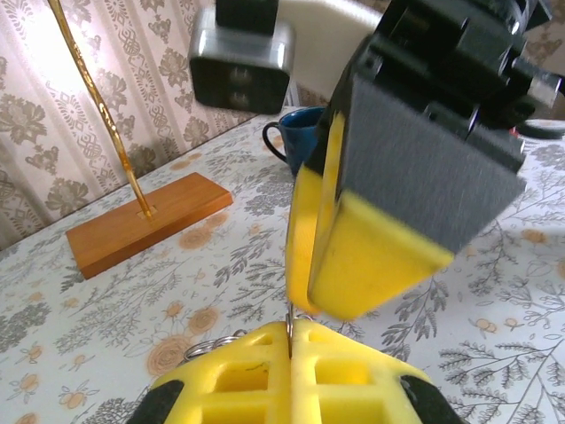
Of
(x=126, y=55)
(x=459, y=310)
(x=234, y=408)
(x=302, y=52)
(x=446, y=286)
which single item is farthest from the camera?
(x=126, y=55)

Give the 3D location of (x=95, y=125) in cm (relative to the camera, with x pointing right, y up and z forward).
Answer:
(-32.1, 14.8, 59.1)

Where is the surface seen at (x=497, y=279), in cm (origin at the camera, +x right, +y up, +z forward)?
(18.7, -5.9, 29.7)

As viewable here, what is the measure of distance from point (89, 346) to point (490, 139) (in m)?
0.361

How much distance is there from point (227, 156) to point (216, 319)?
39.9 centimetres

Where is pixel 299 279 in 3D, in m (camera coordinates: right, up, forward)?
(0.007, -0.028, 0.142)

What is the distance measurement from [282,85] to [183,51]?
64.6cm

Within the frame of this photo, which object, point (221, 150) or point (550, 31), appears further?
point (221, 150)

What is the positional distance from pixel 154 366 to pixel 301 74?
0.264m

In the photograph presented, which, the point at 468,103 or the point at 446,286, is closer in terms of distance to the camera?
the point at 468,103

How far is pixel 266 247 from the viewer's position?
399 millimetres

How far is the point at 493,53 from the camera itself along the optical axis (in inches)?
3.88

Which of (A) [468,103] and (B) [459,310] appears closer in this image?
(A) [468,103]

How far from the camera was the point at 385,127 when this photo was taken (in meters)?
0.093

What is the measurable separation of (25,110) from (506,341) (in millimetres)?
657

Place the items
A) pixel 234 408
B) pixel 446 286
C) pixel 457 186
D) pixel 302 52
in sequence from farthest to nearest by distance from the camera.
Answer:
pixel 446 286 > pixel 302 52 > pixel 457 186 > pixel 234 408

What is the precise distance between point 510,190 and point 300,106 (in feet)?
2.824

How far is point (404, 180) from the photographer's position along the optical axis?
0.295 feet

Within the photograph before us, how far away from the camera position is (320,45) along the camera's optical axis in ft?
0.442

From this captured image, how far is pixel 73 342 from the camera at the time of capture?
331 millimetres

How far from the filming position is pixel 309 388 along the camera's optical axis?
0.198 feet

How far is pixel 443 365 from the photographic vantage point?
24.4 centimetres

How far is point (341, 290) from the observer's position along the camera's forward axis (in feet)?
0.323
